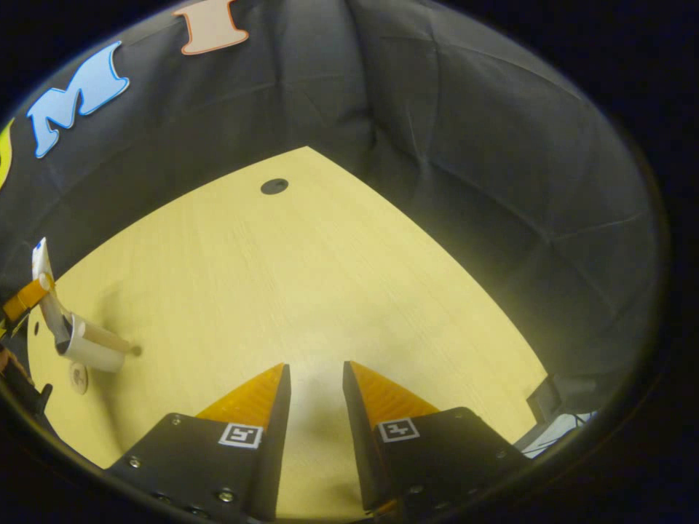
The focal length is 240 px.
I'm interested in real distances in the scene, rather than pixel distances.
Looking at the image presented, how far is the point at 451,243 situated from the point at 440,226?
0.05 metres

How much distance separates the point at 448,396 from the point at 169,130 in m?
0.77

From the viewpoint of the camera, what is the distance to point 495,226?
419mm

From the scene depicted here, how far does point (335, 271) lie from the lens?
31.4 centimetres

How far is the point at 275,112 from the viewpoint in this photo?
516 millimetres

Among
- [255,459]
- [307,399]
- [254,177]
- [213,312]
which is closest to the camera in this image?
[255,459]

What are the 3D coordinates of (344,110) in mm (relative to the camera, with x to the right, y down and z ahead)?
(14, -492, 564)

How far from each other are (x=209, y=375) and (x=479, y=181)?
1.866ft

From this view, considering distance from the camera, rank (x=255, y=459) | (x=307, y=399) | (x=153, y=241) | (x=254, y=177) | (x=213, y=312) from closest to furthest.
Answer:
1. (x=255, y=459)
2. (x=307, y=399)
3. (x=213, y=312)
4. (x=153, y=241)
5. (x=254, y=177)

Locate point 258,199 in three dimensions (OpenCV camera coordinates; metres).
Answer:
(-0.171, -0.144, 0.430)

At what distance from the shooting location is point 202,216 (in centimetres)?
41.1

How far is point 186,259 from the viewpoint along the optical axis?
34.1cm

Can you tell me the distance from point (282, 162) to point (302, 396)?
54.6 cm

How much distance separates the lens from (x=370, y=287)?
11.64 inches

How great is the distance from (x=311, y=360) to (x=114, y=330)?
14.23 inches

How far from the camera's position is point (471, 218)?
462 millimetres

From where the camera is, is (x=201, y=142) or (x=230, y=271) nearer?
(x=230, y=271)

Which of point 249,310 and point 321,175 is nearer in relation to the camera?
point 249,310

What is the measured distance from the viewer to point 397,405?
91mm

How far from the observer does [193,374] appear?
0.22 meters

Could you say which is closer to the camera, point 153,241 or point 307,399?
point 307,399

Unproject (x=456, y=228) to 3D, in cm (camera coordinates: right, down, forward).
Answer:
(24.7, -9.2, 51.1)

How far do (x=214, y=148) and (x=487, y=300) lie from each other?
688 millimetres
